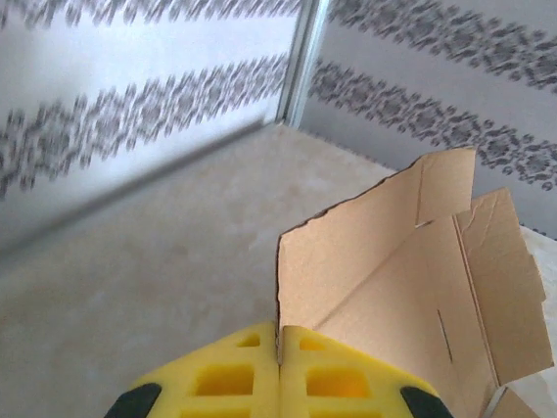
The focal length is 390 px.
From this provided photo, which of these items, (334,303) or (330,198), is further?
(330,198)

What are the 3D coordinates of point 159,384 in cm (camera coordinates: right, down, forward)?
(-2.0, 2.9, 6.4)

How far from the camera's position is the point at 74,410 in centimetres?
23.3

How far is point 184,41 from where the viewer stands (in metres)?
0.43

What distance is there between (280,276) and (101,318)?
22.4 centimetres

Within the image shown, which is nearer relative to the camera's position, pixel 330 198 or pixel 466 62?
pixel 330 198

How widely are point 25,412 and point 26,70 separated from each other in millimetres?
240

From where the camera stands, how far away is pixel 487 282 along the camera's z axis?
0.29 meters

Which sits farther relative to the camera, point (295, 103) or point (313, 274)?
point (295, 103)

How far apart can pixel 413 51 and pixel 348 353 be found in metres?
0.63

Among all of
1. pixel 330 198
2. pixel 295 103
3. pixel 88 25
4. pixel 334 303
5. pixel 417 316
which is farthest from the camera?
pixel 295 103

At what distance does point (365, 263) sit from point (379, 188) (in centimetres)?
3.6

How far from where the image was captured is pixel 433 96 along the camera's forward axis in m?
0.62

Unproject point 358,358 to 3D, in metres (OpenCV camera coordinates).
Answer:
(0.015, 0.029, 0.074)

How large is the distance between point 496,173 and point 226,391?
659mm

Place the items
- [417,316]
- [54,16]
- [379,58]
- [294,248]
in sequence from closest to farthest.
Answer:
[294,248] < [417,316] < [54,16] < [379,58]

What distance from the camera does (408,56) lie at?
0.61m

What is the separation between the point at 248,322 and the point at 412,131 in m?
0.48

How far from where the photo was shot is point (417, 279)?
230 mm

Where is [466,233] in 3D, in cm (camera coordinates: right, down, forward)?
(13.9, 1.8, 28.4)

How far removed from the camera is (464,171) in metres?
0.26

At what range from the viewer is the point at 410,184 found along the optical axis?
0.21 m

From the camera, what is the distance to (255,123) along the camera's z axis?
66.5 centimetres
